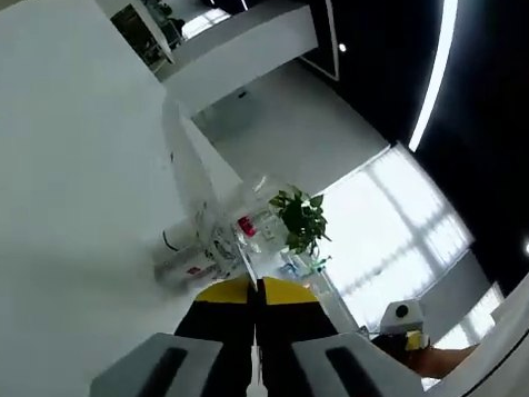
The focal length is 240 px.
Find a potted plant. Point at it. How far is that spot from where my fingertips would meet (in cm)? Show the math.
Where the fingertips would meet: pixel (249, 260), depth ≈ 12.4 cm
Potted plant: pixel (302, 219), depth ≈ 113.3 cm
Ahead = object depth - fingertip depth = 113.3 - 12.4 = 100.9 cm
Right of the fingertips ≈ 24.4 cm
Down from the fingertips ≈ 19.9 cm
Straight-line distance = sqrt(ahead^2 + right^2 + down^2) = sqrt(100.9^2 + 24.4^2 + 19.9^2) = 105.7 cm
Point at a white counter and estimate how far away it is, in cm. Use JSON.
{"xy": [243, 48], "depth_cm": 253.4}
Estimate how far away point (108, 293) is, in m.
0.168
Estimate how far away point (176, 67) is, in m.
2.459
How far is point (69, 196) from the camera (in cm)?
18.8
